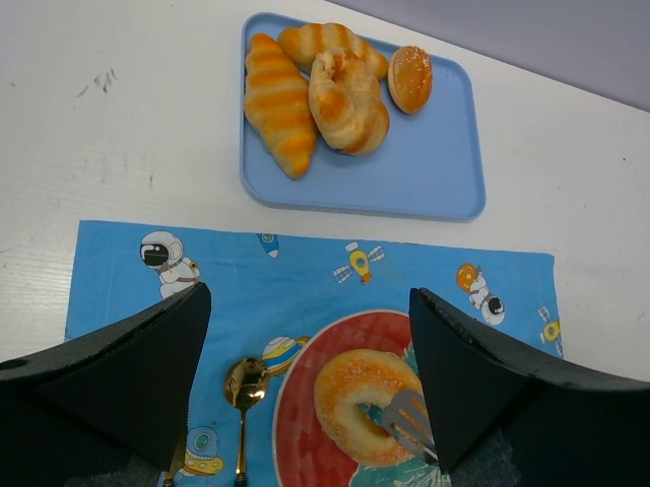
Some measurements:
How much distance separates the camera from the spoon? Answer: 0.345 meters.
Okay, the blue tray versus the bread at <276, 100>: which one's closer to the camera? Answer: The bread.
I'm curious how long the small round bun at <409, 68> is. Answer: 0.079 meters.
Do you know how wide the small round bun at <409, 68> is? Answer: 0.052 meters.
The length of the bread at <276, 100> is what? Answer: 0.119 meters.
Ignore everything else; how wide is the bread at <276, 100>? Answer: 0.069 meters.
